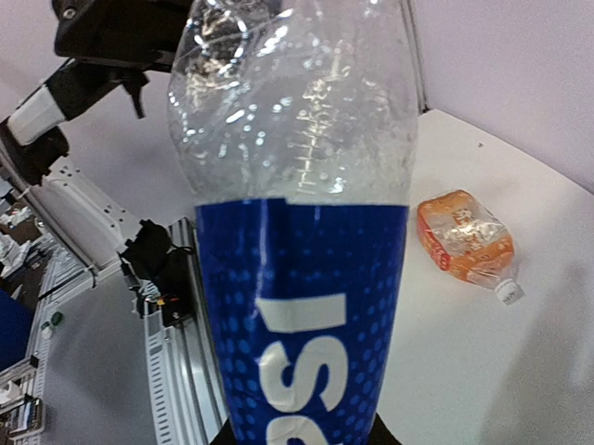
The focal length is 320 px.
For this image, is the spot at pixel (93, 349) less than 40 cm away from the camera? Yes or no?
No.
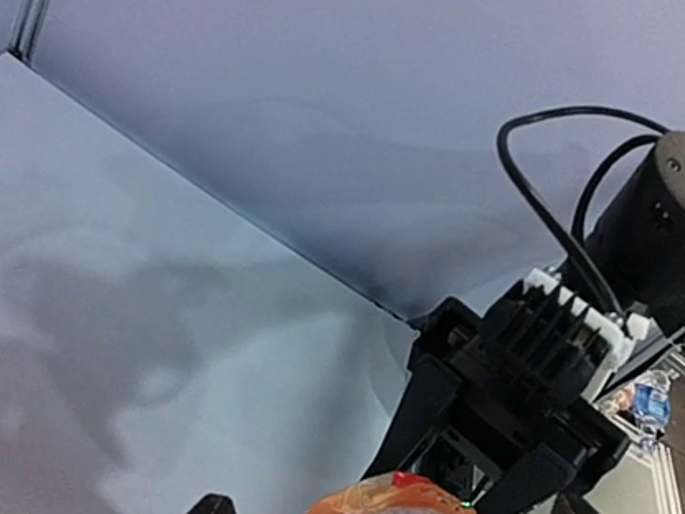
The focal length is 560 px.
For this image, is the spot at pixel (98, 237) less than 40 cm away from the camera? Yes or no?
No.
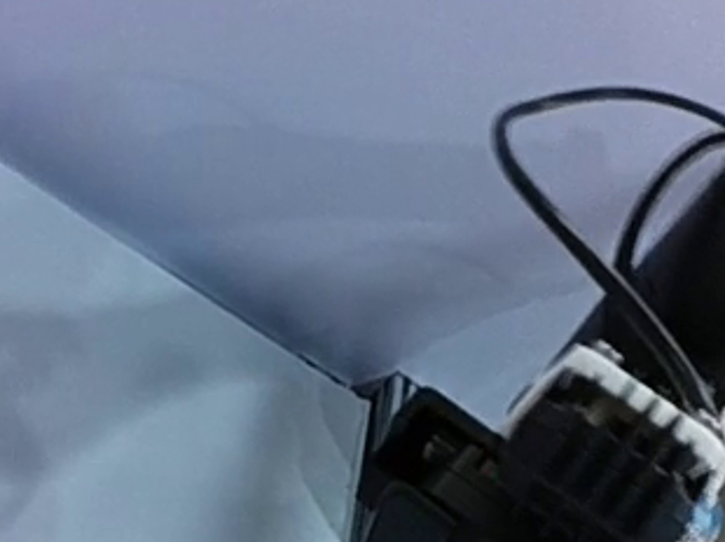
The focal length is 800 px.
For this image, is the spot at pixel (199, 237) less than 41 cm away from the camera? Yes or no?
No.
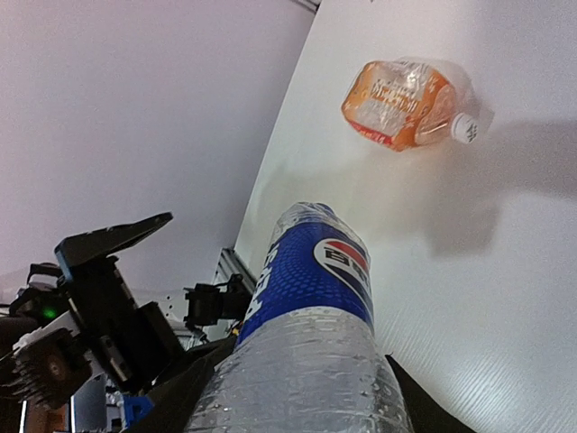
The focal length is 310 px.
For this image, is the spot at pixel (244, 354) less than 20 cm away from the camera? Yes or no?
Yes.
